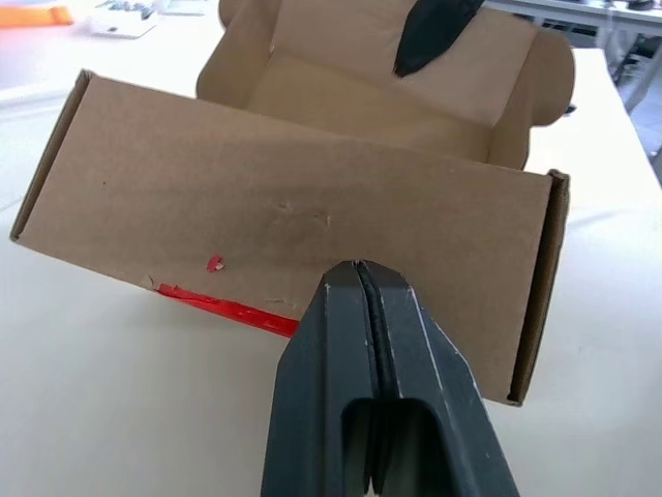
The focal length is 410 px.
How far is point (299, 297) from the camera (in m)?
0.106
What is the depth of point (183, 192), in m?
0.116
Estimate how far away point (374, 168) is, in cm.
10.9
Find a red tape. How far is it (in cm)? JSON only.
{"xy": [235, 311], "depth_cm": 10.9}
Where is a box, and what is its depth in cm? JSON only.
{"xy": [155, 183], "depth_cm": 11.7}
